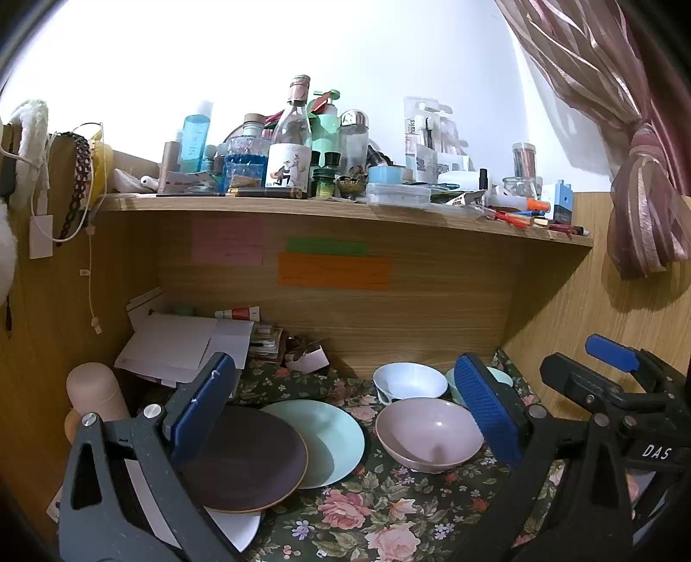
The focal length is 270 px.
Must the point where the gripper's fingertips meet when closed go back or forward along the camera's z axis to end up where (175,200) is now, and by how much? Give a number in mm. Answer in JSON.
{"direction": "forward", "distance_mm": 104}

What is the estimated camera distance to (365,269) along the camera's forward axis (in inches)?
19.45

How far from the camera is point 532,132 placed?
18.15 inches

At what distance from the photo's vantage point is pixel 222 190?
275mm

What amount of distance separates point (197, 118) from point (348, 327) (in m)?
0.462

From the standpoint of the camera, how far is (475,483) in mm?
244

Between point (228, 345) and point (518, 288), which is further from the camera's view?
point (518, 288)

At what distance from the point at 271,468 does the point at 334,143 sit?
451mm

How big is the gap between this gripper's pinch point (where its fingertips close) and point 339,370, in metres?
0.430

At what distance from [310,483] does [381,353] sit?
1.043 ft

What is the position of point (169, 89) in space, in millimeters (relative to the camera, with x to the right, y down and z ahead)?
(-396, -425, 380)

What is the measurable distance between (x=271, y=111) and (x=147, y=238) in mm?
341

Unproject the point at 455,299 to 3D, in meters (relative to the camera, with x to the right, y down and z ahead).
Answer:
(0.232, 0.043, 0.526)

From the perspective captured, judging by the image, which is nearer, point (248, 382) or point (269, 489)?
point (269, 489)

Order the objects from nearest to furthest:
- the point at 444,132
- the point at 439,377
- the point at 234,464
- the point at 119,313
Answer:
the point at 234,464 < the point at 119,313 < the point at 444,132 < the point at 439,377

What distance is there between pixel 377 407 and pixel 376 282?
9.40 inches

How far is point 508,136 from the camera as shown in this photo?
1.558ft

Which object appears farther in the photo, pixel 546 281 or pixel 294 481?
pixel 546 281

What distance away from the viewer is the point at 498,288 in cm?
53.0

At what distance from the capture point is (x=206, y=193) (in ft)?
0.833

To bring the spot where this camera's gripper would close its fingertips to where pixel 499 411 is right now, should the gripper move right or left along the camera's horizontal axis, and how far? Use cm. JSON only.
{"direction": "right", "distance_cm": 5.0}

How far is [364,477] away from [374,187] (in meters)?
0.350

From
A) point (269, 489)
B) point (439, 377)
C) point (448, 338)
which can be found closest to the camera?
point (269, 489)

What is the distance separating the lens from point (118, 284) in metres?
0.308

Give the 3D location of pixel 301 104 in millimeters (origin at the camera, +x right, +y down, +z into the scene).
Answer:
(-54, -215, 274)

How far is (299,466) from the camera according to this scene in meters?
0.256

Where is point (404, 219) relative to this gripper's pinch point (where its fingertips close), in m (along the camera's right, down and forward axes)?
(0.061, -0.095, 0.132)
